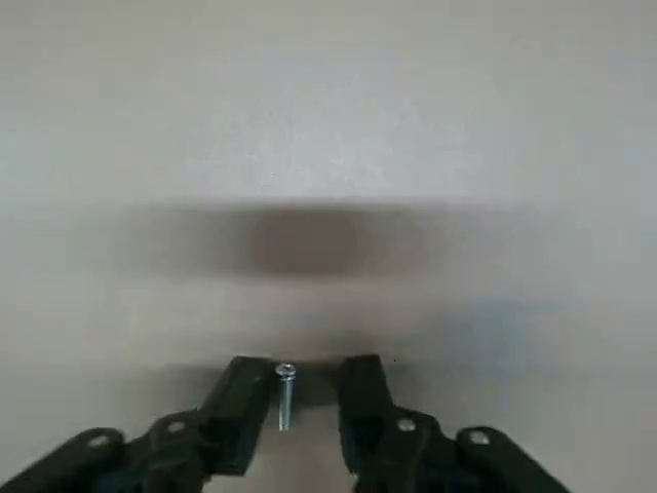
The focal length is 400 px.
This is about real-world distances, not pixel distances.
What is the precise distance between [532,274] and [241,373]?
11.9 cm

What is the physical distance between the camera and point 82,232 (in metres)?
0.16

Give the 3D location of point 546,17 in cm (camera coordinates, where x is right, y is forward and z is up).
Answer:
(8.2, 15.0, 8.9)

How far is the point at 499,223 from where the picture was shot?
15.8 centimetres

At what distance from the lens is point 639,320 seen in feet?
0.53

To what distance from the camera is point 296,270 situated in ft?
0.53

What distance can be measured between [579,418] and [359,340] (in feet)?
0.33

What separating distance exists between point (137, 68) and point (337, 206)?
0.307 ft

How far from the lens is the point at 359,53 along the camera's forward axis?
0.15m

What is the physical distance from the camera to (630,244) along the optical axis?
0.16m

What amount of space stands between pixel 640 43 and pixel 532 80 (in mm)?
42

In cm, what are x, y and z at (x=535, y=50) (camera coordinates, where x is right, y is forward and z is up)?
(7.8, 15.1, 7.7)

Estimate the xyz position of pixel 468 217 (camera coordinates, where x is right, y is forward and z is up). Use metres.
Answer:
(0.054, 0.158, 0.013)

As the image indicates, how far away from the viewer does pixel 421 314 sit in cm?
16.2

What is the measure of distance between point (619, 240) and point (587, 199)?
2.2cm

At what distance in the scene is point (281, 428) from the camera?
0.17 metres

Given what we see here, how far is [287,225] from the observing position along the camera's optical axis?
0.16m

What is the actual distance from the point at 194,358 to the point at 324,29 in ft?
0.46
